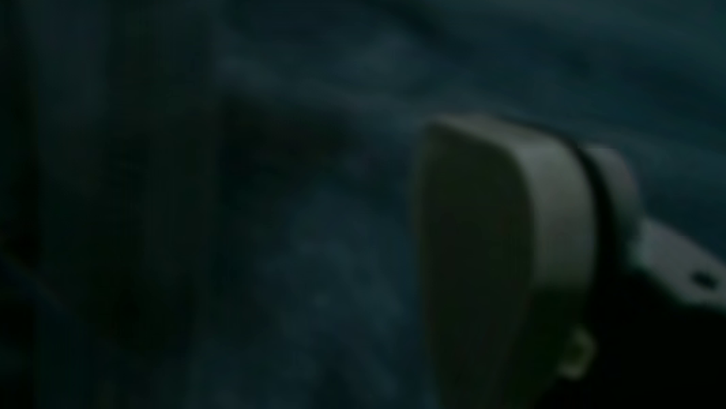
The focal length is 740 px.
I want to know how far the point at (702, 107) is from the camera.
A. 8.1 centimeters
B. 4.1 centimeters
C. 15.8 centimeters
C.
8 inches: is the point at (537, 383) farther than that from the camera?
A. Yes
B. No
B.
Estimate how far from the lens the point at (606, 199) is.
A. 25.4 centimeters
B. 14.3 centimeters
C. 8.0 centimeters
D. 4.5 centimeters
C.
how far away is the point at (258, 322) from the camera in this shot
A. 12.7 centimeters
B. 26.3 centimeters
A.
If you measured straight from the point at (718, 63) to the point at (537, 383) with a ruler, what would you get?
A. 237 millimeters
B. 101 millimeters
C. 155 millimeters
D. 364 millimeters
B.
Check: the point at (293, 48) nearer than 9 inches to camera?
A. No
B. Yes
B.
